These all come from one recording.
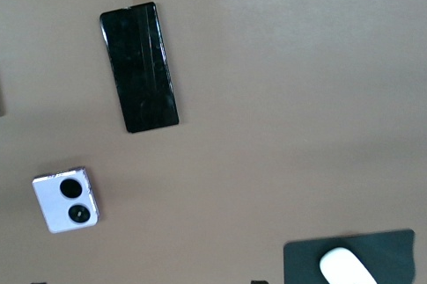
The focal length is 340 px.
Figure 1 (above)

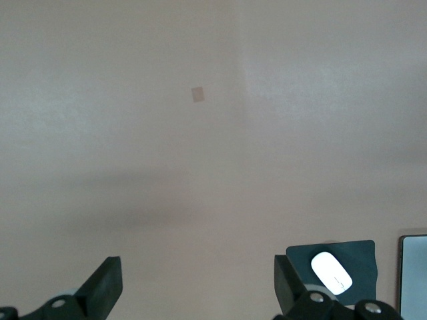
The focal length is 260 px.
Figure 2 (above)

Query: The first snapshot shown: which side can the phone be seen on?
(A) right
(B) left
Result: (B)
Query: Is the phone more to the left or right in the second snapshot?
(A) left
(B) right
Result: (B)
